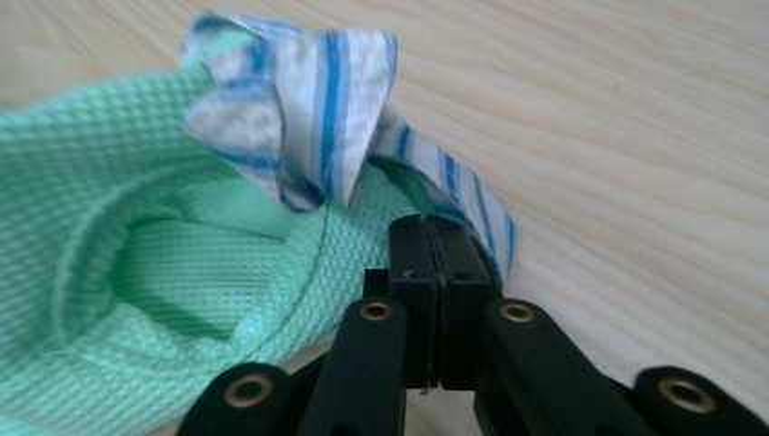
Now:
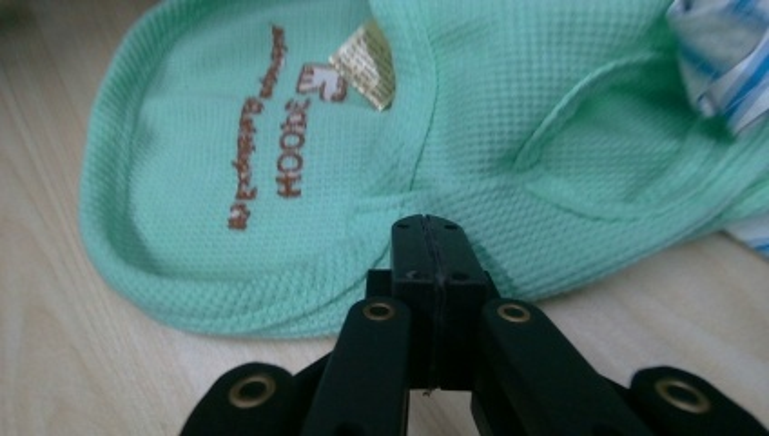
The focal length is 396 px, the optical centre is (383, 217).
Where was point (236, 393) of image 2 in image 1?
on the gripper
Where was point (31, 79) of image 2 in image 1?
out of view
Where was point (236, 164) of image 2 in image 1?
out of view
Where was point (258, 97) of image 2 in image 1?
out of view
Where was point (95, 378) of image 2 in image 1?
out of view
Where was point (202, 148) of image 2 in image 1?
out of view
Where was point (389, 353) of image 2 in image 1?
on the gripper
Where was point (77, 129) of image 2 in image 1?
out of view
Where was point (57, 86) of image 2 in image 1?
out of view
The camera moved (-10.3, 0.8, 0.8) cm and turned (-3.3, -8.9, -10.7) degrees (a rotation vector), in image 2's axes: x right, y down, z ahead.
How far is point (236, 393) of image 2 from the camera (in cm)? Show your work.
In image 1: it moves with the camera, so can't triangulate
Depth by eye ≈ 5.5 cm
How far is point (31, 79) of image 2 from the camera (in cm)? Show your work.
In image 1: out of view, so can't triangulate
Depth by eye ≈ 18.6 cm
